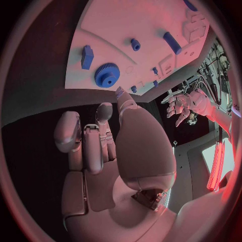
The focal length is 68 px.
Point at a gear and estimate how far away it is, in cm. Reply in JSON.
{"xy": [106, 75], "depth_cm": 12.4}
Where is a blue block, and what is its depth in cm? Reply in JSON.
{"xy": [87, 56], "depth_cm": 6.7}
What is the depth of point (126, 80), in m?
0.20
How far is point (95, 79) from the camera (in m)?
0.13
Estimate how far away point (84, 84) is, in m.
0.14
